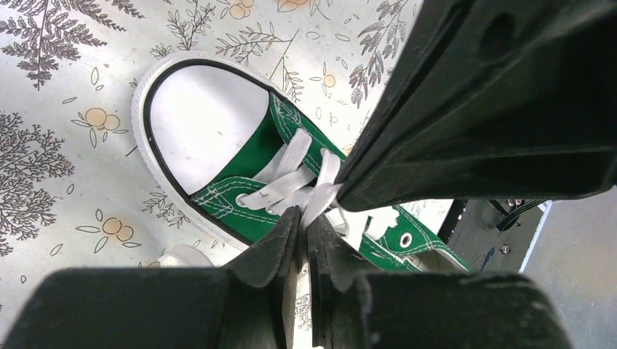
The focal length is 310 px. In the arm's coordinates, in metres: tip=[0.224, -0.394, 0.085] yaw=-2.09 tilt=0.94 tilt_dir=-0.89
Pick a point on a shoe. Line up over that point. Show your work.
Shoe: at (239, 154)
Spot straight below the gripper: (259, 203)
Gap right in the picture ≈ -0.025 m
Gap up in the picture ≈ 0.030 m
Picture right, in the arm's axes = (cos(yaw), sin(yaw)) = (cos(-2.09), sin(-2.09)) = (-0.496, -0.868)
Picture up, in the arm's axes = (-sin(yaw), cos(yaw)) = (0.868, -0.496)
Move = gap right * picture right + gap up * picture up = -0.025 * (-0.496, -0.868) + 0.030 * (0.868, -0.496) = (0.038, 0.007) m
Goal = tip + move = (0.224, -0.394) + (0.038, 0.007) = (0.262, -0.387) m
Distance to move = sqrt(0.038^2 + 0.007^2) = 0.039 m
Lined up before the move (within 0.02 m)? 0.039 >= 0.02, so no
